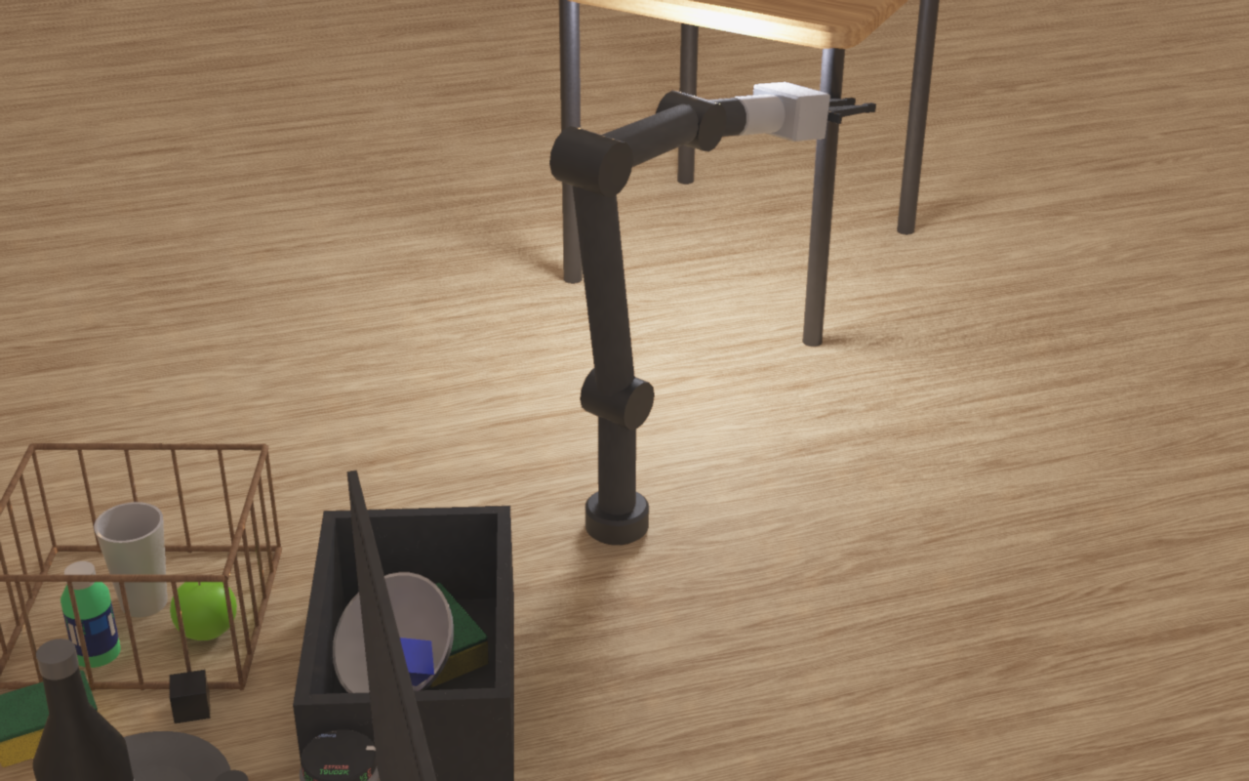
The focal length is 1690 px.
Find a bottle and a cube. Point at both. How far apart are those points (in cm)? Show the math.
Bottle: at (91, 617), depth ≈ 174.4 cm
Cube: at (189, 696), depth ≈ 169.2 cm
Offset across the image ≈ 13.6 cm
Depth offset = 174.4 - 169.2 = 5.2 cm
Distance = √(offset across the image² + depth offset²) = √(13.6² + 5.2²) = 14.6 cm
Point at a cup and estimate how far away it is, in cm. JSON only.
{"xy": [135, 554], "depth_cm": 179.0}
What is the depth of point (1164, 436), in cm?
215.1
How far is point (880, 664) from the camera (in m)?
1.787
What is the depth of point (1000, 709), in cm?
173.1
